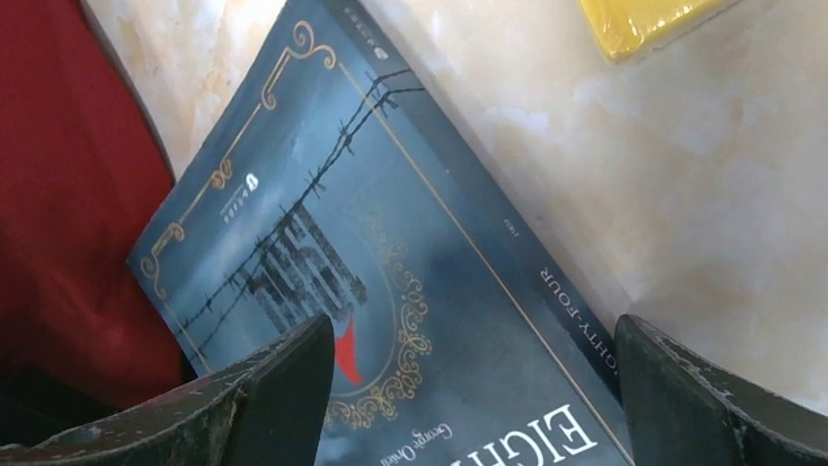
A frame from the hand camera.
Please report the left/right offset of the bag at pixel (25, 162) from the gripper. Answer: Left by 160 mm.
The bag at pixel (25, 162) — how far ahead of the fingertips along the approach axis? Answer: Approximately 70 mm.
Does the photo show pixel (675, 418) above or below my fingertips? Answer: Below.
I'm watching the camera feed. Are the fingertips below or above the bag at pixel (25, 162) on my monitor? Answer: Below.
